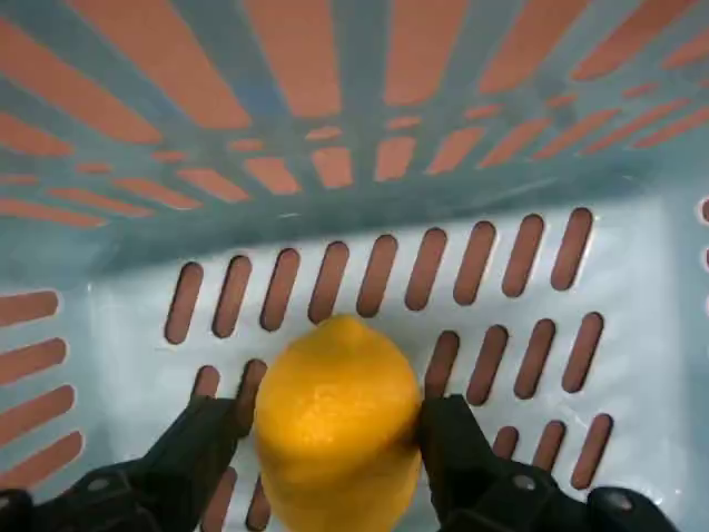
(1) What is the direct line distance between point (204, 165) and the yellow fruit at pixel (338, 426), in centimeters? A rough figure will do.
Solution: ~8 cm.
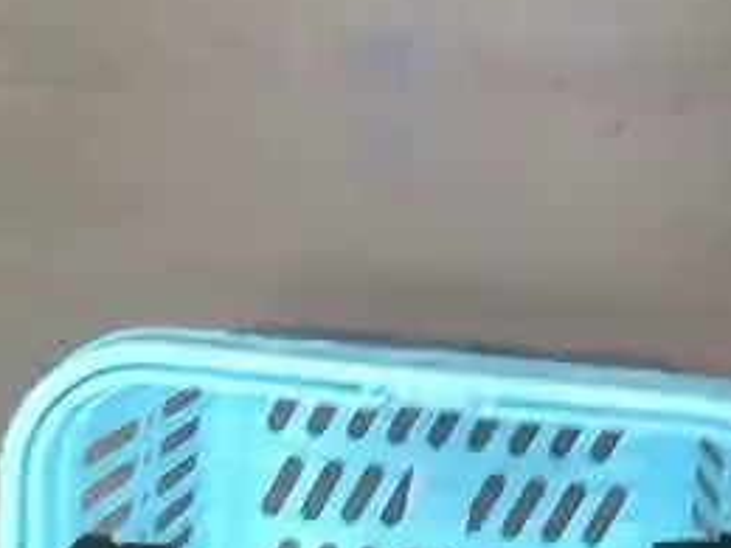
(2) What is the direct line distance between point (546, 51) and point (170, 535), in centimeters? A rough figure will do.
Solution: ~31 cm.
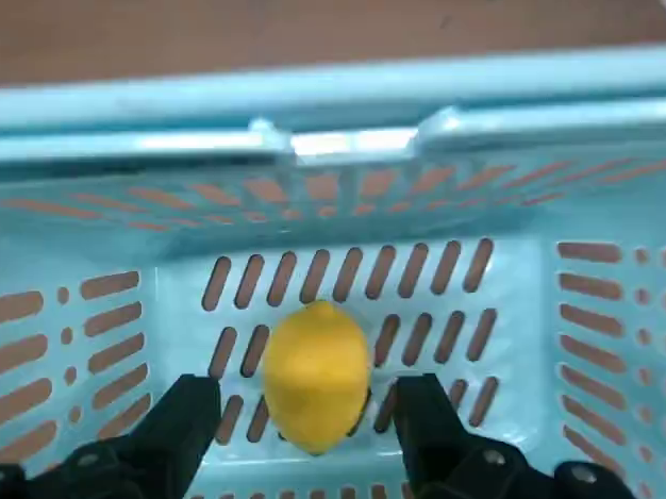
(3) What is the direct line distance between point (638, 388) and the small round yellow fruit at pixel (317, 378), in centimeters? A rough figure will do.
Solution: ~16 cm.
